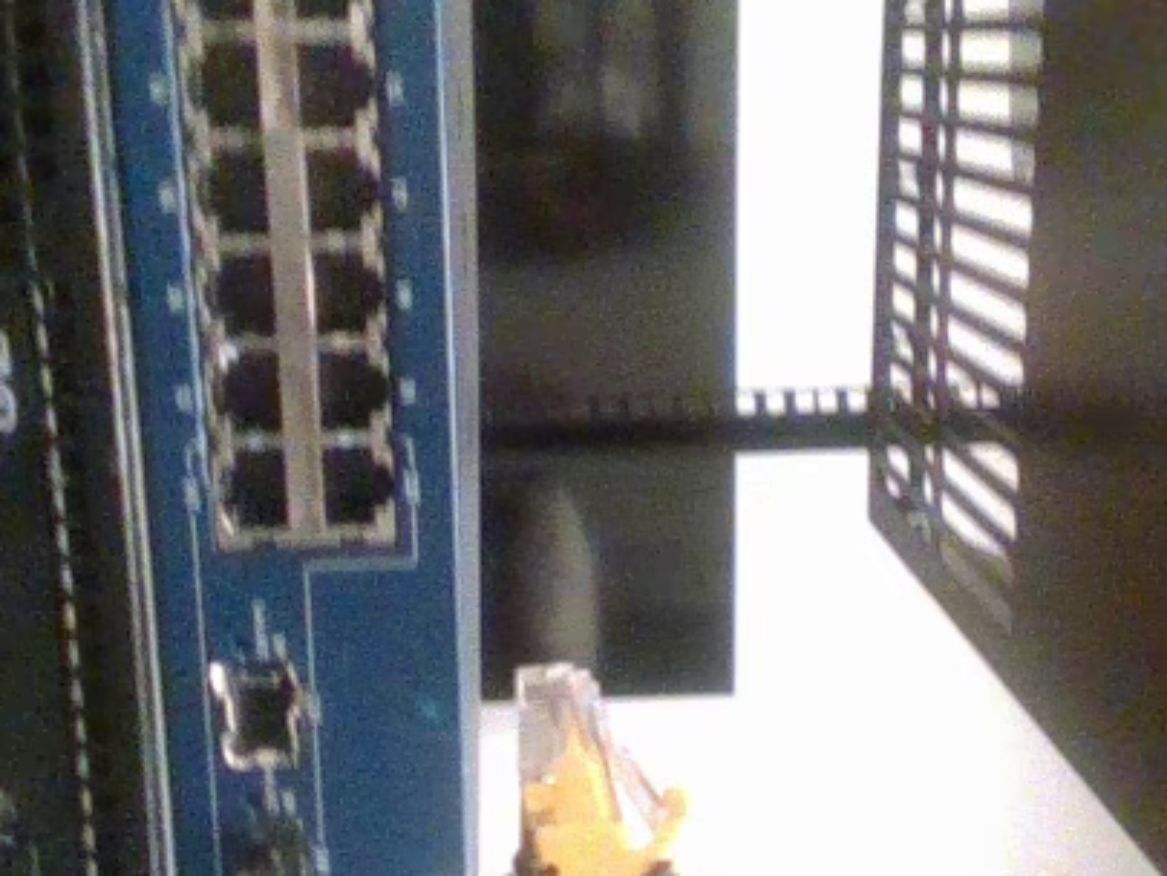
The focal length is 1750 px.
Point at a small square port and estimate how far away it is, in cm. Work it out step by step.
Location: (226, 73)
Edges: (229, 44), (229, 125)
Apparent size = 125 - 44 = 81 px
Actual size: about 1.0 cm
Distance from the camera = focal length * actual size / apparent size = 1750 * 1.0 / 81 = 21.6 cm
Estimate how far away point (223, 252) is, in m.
0.240
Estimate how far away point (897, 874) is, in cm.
311.9
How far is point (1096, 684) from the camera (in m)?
0.423
